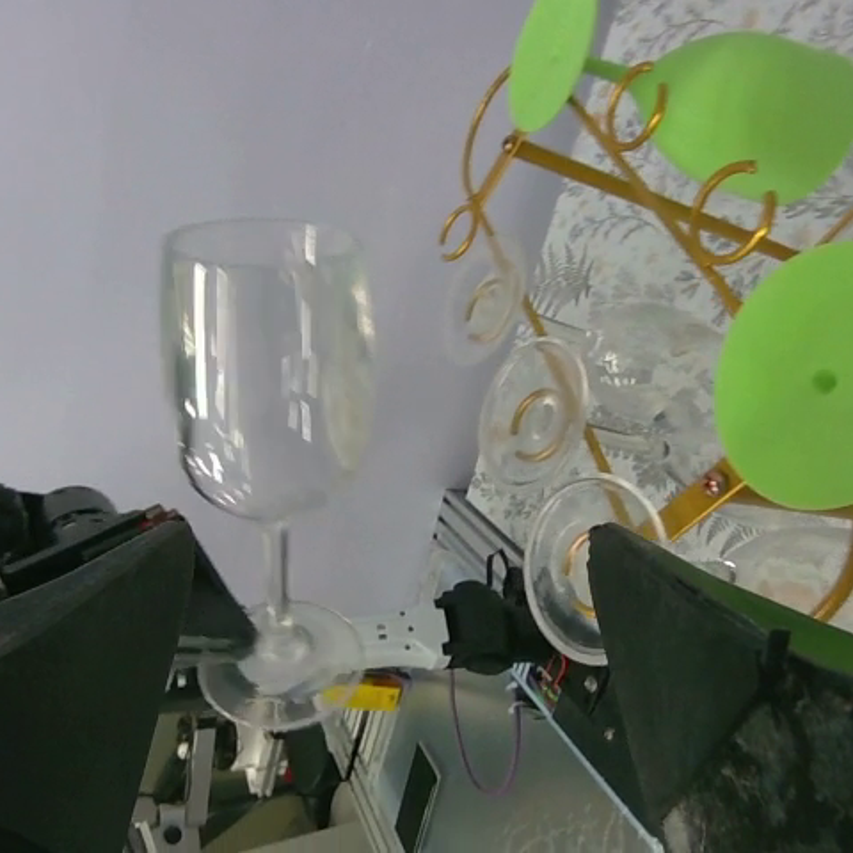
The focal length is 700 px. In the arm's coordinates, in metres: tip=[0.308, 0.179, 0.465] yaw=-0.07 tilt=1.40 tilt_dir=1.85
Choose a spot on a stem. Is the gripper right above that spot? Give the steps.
Stem: pixel (278, 599)
Where the gripper would land: right of the image
Offset right in the image ≈ -0.161 m
Offset up in the image ≈ -0.004 m
Image right, in the arm's axes = (cos(yaw), sin(yaw)) = (cos(-0.07), sin(-0.07)) = (0.998, -0.070)
Image up, in the arm's axes = (-sin(yaw), cos(yaw)) = (0.070, 0.998)
Move = offset right × image right + offset up × image up = -0.161 × (0.998, -0.070) + (-0.004) × (0.070, 0.998) = (-0.161, 0.007) m
Goal = tip + move = (0.308, 0.179) + (-0.161, 0.007) = (0.147, 0.186) m
Distance to move = √((-0.161)² + 0.007²) = 0.161 m
Lined up (within 0.02 m)? 0.161 ≥ 0.02, so no
